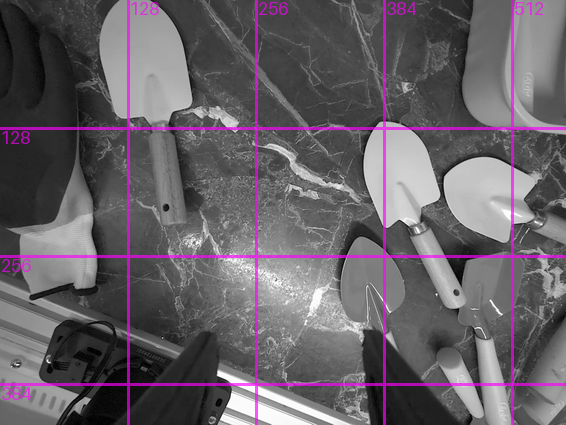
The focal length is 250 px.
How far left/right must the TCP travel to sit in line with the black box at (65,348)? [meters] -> The lateral shift required before the jaws line up with the black box at (65,348) is 0.233m to the left.
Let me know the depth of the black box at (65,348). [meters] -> The estimated depth of the black box at (65,348) from the camera is 0.255m.
